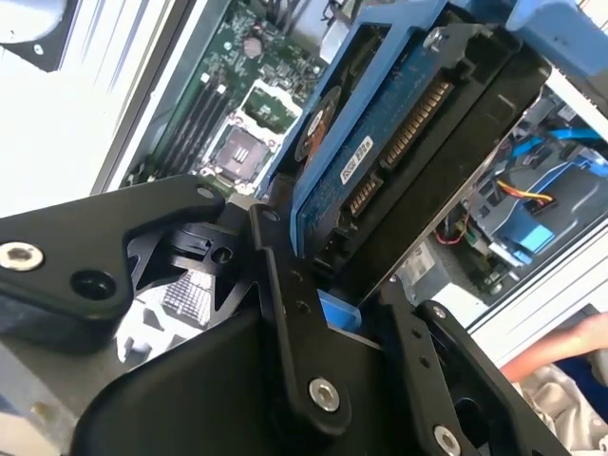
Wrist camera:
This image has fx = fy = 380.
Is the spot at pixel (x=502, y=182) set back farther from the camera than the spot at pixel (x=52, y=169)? no
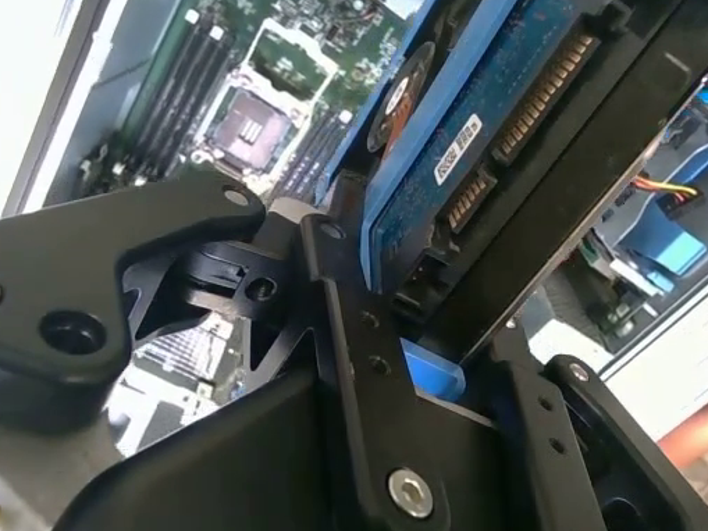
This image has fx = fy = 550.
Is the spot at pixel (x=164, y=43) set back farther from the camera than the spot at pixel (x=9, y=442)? yes
